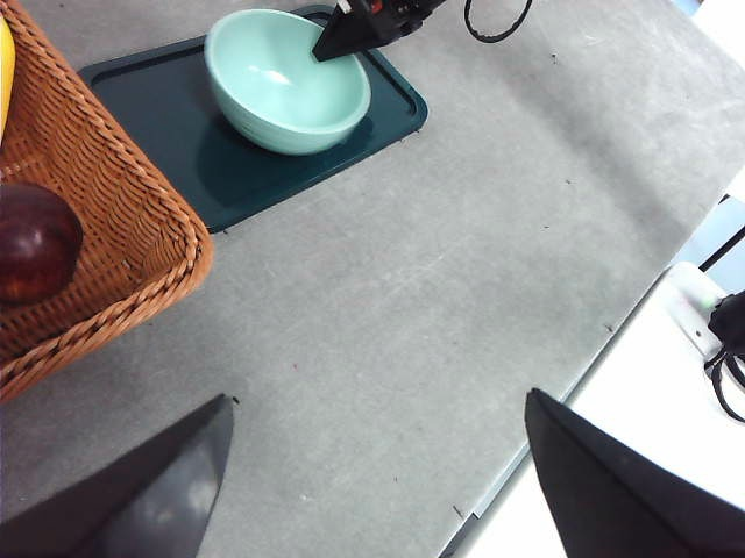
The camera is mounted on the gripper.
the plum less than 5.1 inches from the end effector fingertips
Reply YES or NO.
NO.

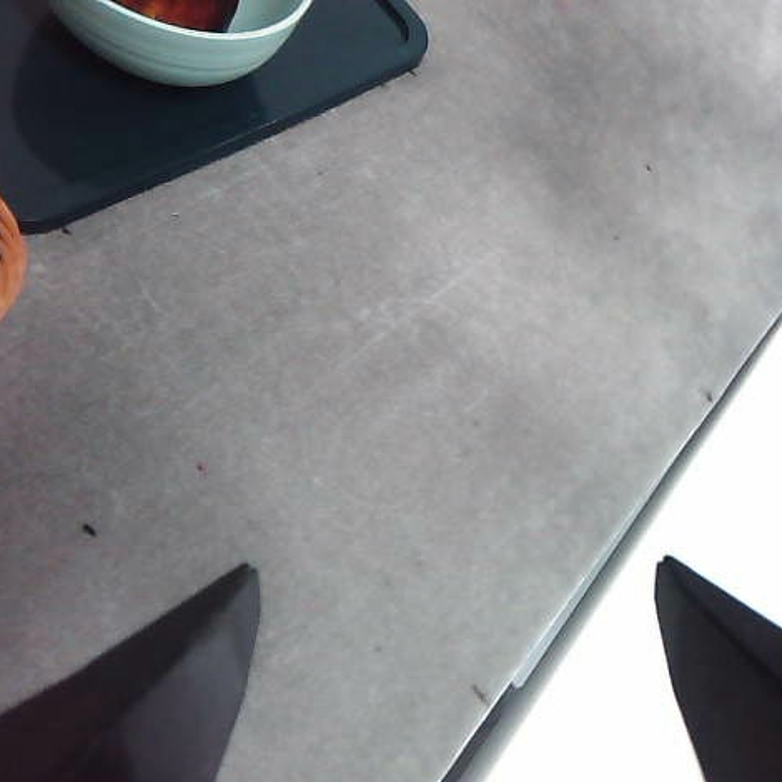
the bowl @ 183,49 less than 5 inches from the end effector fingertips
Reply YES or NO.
NO.

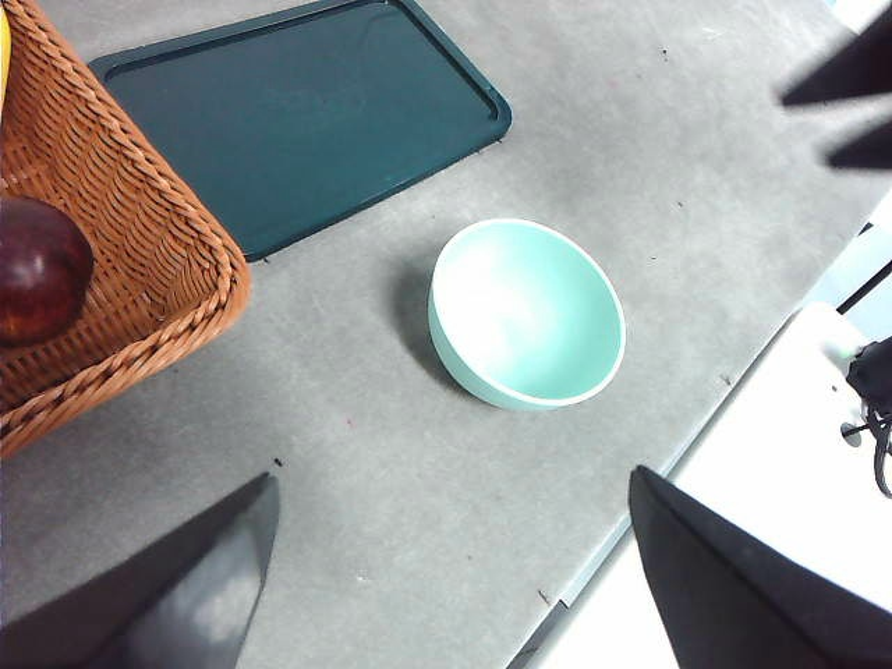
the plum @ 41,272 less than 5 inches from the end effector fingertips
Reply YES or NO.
NO.

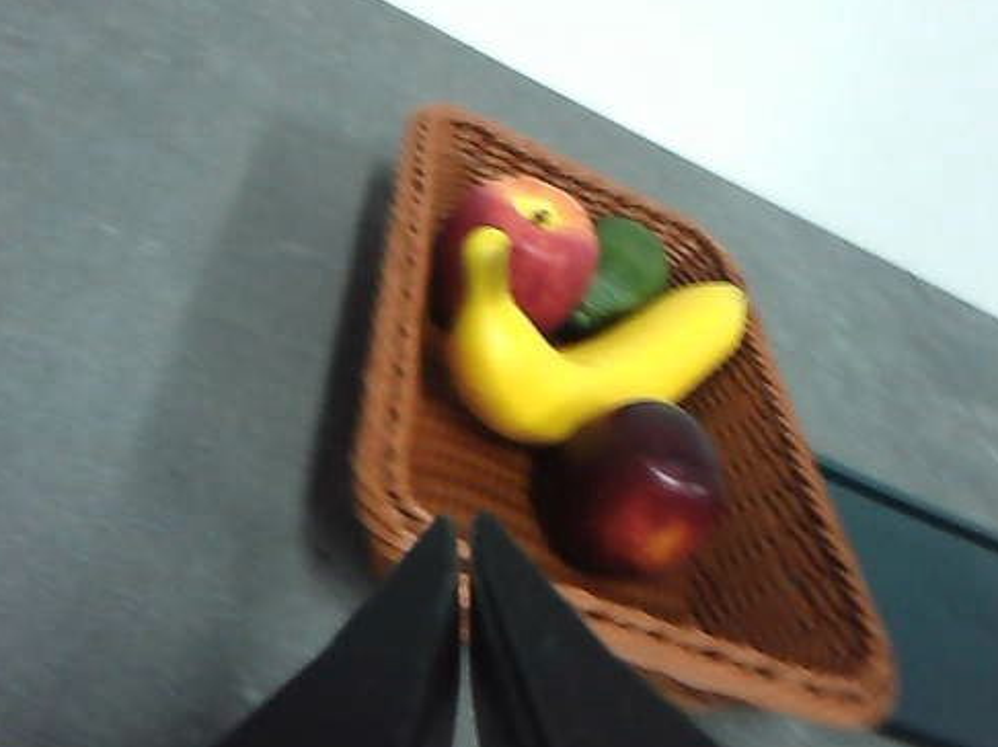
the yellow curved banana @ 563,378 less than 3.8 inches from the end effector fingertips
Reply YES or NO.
NO.

